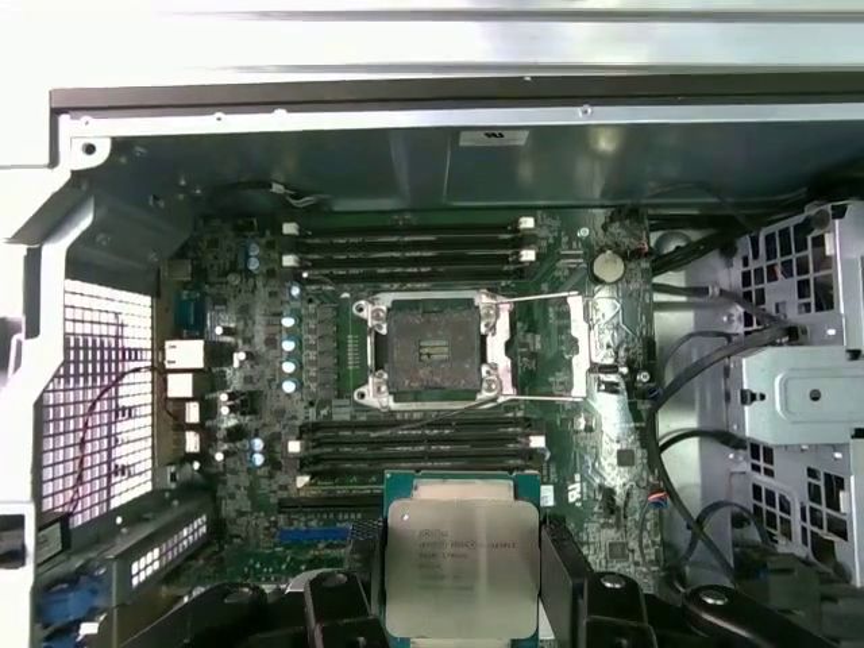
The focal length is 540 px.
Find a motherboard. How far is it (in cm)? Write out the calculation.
Location: (473, 338)
Endpoints: (202, 397), (644, 399)
Span in the image = sqrt((644 - 202)^2 + (399 - 397)^2) = 442 px
Real span: about 28.3 cm
Distance from the camera = focal length * real span / span in the image = 540 * 28.3 / 442 = 34.6 cm
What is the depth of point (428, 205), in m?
0.342
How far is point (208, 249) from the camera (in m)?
0.349
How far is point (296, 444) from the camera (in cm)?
32.3
